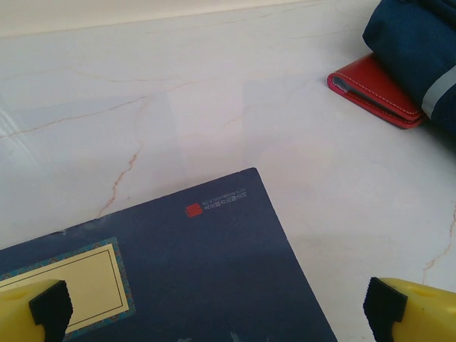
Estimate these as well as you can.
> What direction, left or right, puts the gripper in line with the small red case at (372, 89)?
Right
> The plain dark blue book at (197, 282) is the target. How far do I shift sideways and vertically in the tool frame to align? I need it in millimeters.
8 mm left; 24 mm down
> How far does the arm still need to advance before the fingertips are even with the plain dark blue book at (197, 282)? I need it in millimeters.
Approx. 27 mm
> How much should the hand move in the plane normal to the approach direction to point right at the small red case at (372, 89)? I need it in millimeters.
118 mm right; 34 mm up
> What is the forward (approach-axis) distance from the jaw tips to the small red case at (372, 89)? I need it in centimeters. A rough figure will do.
Approx. 17 cm
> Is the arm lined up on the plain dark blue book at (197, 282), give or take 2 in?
Yep
